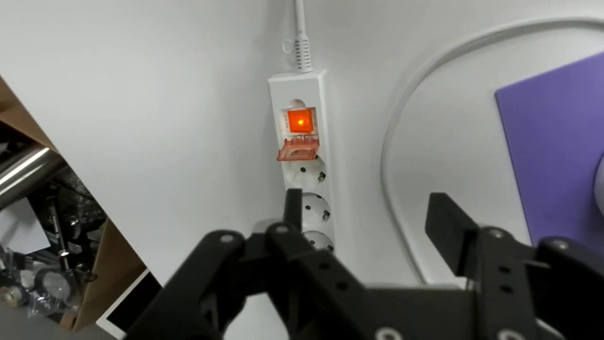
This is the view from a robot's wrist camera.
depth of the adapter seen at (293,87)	29.0 cm
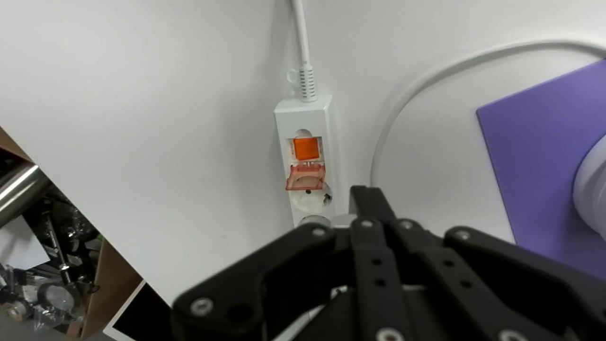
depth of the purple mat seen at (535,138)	31.1 cm
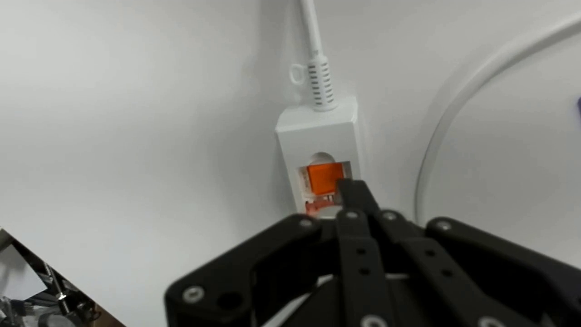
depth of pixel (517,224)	24.5 cm
